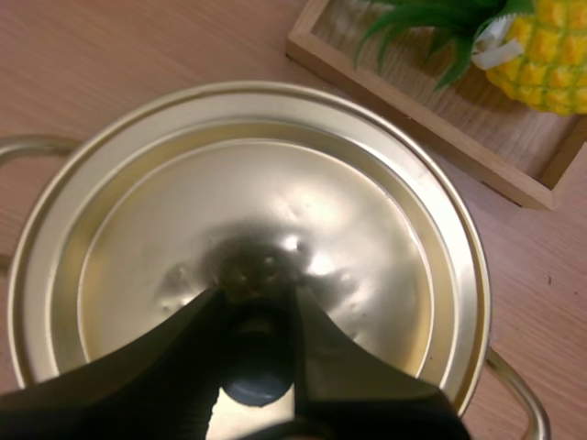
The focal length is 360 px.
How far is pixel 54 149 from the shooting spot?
0.188 m

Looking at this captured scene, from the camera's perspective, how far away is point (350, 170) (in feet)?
0.454

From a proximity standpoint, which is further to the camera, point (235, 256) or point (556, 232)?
point (556, 232)

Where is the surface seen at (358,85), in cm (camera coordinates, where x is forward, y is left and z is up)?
(17.2, -2.8, 6.5)

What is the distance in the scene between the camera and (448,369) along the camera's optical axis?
142 mm

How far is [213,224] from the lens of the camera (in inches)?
5.40

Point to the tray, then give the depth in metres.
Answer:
[431,124], 0.173 metres

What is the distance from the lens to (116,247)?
0.137 metres

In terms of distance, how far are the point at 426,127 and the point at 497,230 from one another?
0.263 feet

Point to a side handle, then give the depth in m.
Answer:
[518, 390], 0.216 m

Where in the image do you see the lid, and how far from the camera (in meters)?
(276, 211), 0.138 meters

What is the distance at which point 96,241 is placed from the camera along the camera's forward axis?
13.7 cm

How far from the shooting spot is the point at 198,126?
0.431 ft

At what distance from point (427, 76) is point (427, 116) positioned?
28 mm

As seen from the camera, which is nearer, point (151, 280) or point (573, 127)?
point (151, 280)

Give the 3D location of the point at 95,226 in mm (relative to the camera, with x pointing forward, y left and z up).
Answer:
(136, 78, -3)

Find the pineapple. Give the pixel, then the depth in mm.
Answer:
(541, 64), 141 mm

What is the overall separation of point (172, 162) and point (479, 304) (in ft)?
0.432

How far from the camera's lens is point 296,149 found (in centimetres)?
13.6

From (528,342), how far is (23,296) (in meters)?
0.259
